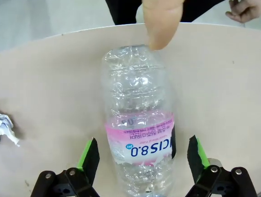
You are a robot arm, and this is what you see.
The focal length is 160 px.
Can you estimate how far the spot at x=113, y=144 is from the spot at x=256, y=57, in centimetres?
~20.7 centimetres

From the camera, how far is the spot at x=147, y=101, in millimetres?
~122 millimetres

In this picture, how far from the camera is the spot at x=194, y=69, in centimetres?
~16.4 centimetres

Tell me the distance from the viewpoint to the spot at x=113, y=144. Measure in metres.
~0.123 metres

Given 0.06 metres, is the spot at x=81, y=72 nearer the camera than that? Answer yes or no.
no

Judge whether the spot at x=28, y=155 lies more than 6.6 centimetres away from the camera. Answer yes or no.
yes

